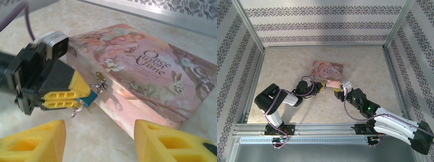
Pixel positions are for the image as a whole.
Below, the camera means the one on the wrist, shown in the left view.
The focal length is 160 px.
| TCP lateral offset to the pink illustrated tin at (146, 71) | 3.0 in to the right. |
| TCP lateral offset to the small silvery key at (76, 111) | 1.4 in to the left. |
| TCP lateral offset to the padlock at (90, 99) | 0.5 in to the left. |
| the padlock at (90, 99) camera distance | 8.8 in. |
